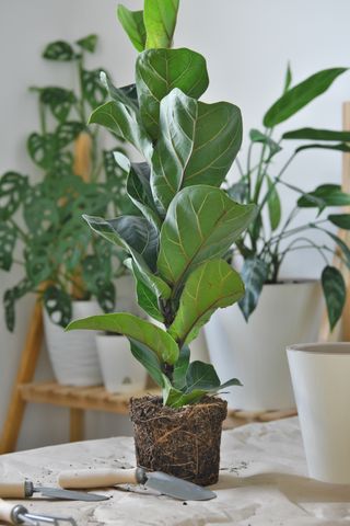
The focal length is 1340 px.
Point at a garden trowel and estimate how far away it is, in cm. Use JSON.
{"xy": [136, 479], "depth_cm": 191.7}
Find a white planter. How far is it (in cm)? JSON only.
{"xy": [264, 344], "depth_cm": 273.9}
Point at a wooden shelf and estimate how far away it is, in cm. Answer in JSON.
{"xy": [80, 397], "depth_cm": 323.6}
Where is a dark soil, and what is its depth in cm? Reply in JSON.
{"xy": [179, 437], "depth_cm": 196.2}
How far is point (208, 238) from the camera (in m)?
1.91
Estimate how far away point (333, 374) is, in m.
1.95
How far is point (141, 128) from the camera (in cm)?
197.3
